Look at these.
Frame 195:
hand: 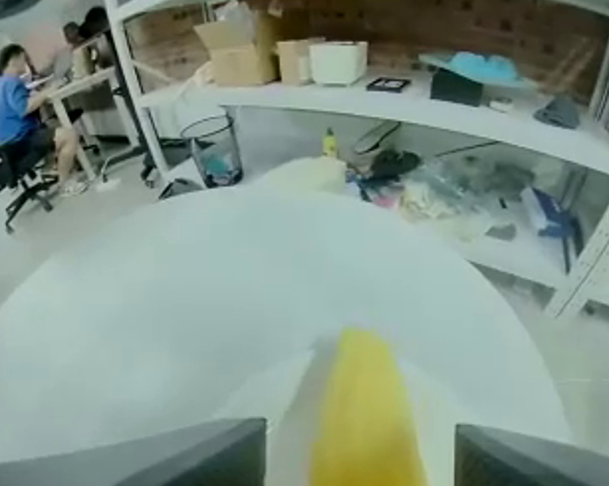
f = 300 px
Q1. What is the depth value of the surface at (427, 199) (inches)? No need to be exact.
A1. around 39 inches

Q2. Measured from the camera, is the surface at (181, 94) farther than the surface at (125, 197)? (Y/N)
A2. N

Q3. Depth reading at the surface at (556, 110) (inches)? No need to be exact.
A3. around 23 inches

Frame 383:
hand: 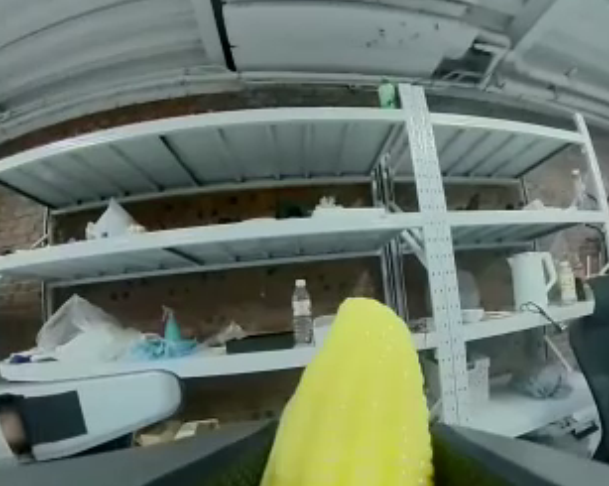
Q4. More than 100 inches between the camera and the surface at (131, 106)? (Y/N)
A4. N

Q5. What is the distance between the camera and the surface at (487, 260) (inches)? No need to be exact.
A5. around 63 inches

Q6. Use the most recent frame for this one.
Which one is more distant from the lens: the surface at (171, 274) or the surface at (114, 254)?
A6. the surface at (171, 274)

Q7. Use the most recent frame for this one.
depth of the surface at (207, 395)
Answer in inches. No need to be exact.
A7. around 57 inches

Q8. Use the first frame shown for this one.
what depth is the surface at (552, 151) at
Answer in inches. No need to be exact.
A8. around 22 inches

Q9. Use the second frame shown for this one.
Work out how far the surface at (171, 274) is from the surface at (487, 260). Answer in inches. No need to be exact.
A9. around 72 inches

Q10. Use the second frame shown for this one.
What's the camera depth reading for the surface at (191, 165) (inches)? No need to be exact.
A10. around 56 inches

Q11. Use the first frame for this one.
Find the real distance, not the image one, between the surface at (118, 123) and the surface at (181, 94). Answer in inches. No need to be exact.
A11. around 84 inches

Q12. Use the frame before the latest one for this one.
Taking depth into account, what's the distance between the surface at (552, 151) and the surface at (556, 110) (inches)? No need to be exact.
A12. around 6 inches

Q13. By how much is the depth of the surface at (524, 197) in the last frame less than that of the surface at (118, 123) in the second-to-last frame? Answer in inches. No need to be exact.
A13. 45 inches

